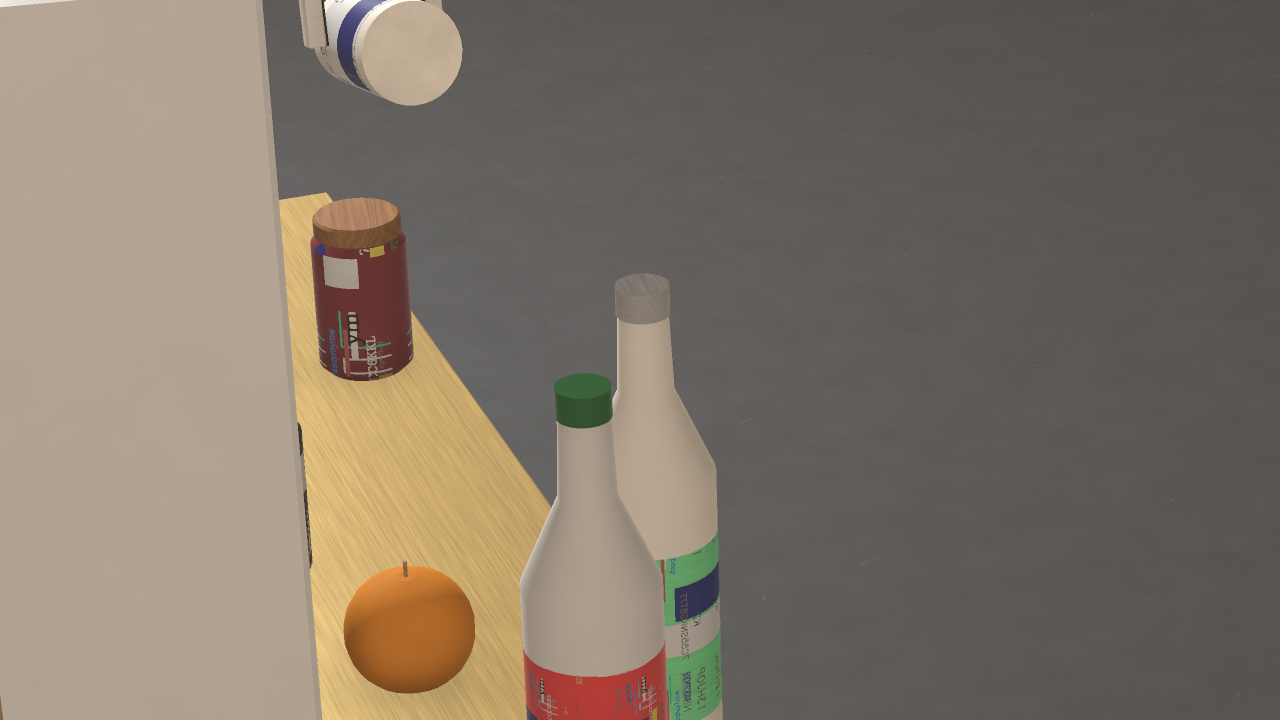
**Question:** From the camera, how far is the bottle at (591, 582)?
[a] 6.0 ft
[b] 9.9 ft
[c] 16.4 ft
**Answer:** [a] 6.0 ft

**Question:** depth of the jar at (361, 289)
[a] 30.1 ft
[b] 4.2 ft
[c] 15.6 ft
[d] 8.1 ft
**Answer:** [d] 8.1 ft

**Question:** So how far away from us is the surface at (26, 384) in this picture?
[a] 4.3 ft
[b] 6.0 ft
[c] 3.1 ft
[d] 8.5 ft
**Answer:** [b] 6.0 ft

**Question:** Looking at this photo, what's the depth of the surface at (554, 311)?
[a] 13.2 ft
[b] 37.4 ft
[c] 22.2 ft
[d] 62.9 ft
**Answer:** [a] 13.2 ft

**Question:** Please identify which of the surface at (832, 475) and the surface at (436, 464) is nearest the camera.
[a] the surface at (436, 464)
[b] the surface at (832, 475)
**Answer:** [a] the surface at (436, 464)

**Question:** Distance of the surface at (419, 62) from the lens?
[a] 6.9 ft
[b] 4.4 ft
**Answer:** [a] 6.9 ft

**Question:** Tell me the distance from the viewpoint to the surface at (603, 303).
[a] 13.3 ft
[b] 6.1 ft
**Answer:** [a] 13.3 ft

